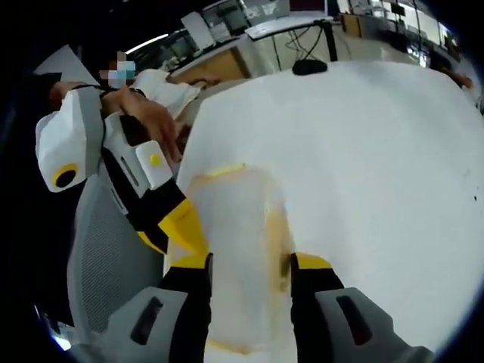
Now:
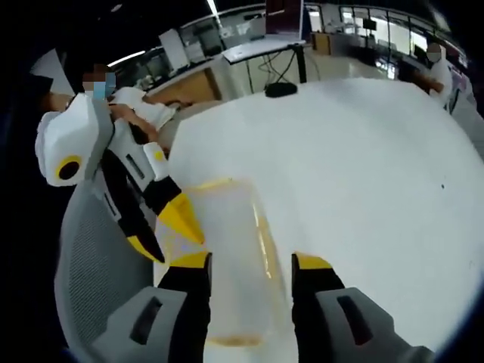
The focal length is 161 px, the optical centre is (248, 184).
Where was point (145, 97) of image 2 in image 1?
[169, 77]
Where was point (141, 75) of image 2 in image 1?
[167, 57]
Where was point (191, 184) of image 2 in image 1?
[206, 169]
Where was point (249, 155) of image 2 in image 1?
[269, 139]
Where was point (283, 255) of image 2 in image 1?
hidden
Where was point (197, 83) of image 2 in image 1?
[223, 62]
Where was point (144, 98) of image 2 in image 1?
[167, 79]
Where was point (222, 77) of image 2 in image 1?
[249, 55]
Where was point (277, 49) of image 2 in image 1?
[303, 25]
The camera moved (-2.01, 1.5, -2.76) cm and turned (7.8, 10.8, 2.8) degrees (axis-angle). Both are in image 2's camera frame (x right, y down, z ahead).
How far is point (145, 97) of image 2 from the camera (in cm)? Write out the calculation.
In image 1: (169, 77)
Lens distortion: too large to triangulate
Estimated depth ≈ 74.3 cm
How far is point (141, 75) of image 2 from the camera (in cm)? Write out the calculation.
In image 1: (167, 57)
Lens distortion: too large to triangulate
Estimated depth ≈ 253.8 cm
